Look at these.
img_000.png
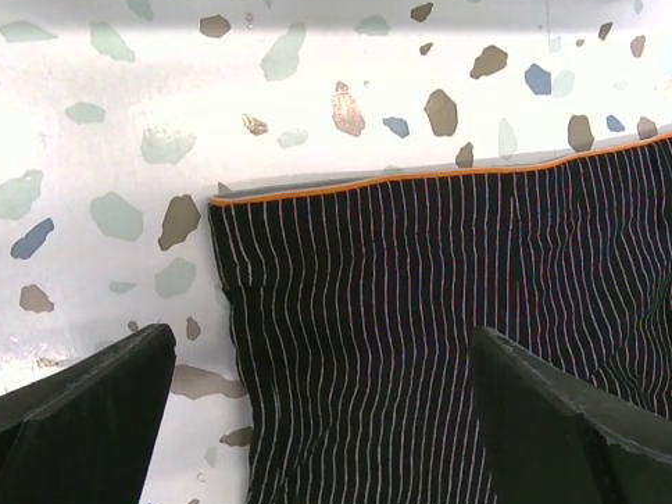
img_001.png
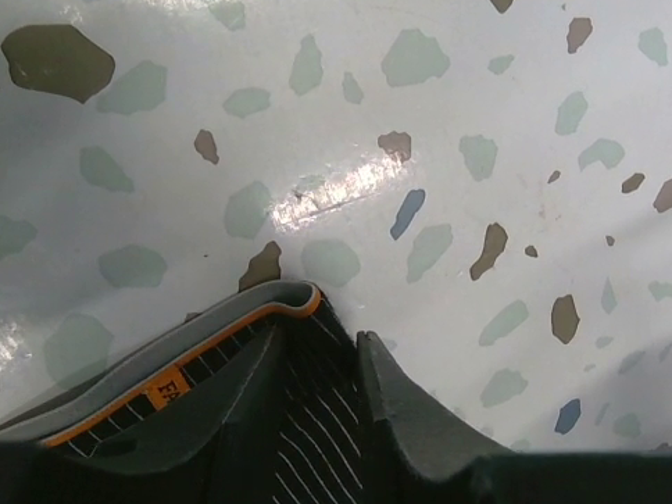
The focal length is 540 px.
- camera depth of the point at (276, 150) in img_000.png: 7.8 inches.
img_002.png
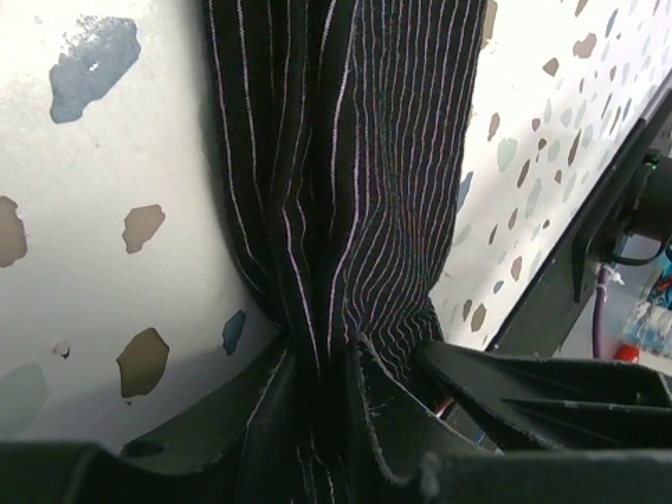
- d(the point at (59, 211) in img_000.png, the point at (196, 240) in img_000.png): 1.8 inches.
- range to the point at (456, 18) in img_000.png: 8.4 inches.
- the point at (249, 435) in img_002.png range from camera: 3.0 inches.
